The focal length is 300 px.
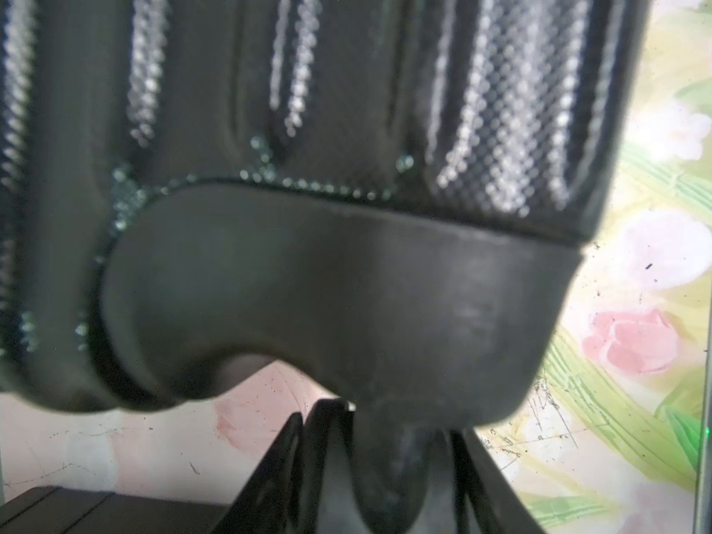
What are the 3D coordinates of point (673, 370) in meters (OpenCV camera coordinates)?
(0.251, 0.076, 0.219)

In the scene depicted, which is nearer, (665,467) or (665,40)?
(665,40)

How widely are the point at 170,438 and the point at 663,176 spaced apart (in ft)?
1.64

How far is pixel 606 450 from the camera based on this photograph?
0.24 m

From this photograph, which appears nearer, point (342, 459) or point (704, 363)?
point (342, 459)

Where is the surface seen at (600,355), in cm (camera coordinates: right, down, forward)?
(19.9, 6.7, 23.0)

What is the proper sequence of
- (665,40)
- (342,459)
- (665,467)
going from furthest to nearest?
(665,467), (665,40), (342,459)

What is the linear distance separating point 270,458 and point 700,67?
34.7cm

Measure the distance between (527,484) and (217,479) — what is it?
300mm

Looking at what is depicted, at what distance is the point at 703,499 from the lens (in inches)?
8.73

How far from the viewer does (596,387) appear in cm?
23.3

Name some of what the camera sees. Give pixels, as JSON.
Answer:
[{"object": "black wheel", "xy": [387, 472]}, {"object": "wheel housing", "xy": [323, 286]}]

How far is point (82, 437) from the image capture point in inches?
14.15

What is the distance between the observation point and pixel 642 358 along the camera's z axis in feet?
0.73

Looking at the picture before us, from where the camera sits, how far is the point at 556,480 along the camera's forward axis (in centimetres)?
24.7

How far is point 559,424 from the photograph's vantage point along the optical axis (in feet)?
0.80

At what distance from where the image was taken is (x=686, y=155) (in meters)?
0.20

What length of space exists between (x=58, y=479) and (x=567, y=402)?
0.54 metres
